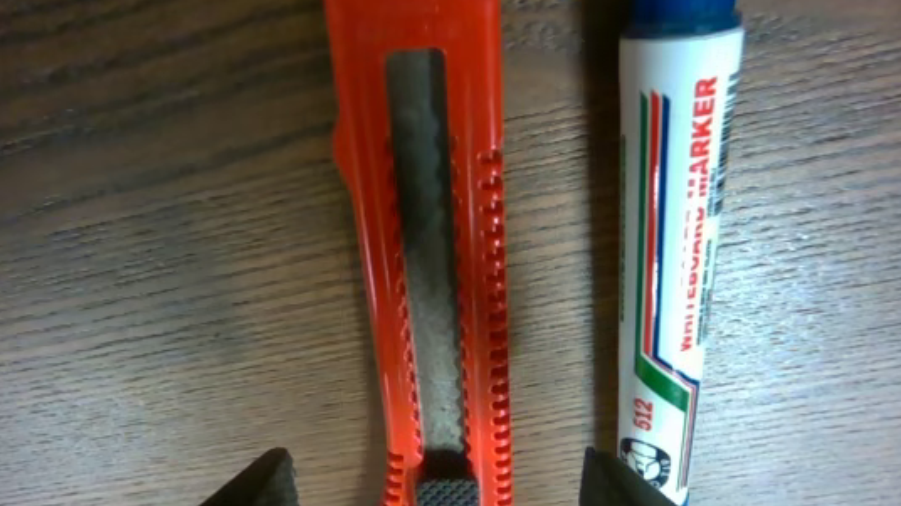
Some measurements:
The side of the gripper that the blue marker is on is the right.
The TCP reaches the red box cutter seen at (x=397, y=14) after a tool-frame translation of 0.2 inches to the left, 2.9 inches up and 0.4 inches forward.
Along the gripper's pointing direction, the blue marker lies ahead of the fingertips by 0.2 inches.
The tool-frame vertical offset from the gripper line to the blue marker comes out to 2.7 inches up.
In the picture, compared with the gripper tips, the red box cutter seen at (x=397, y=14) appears higher.
